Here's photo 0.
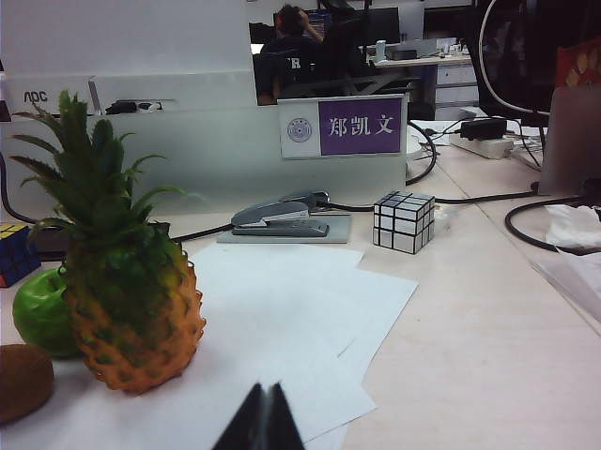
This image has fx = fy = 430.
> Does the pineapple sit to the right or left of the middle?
Left.
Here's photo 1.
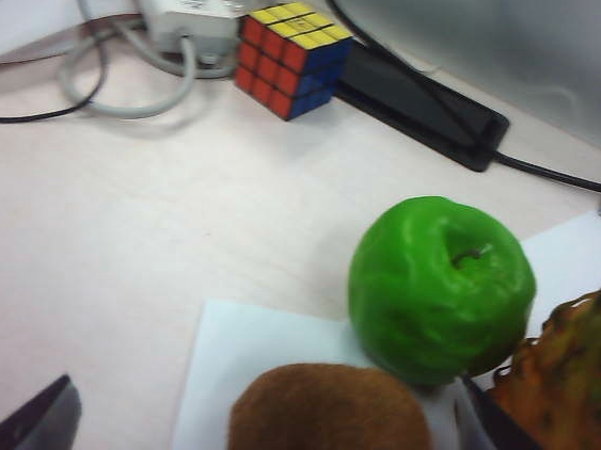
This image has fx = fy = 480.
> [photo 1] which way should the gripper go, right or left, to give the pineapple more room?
Left.
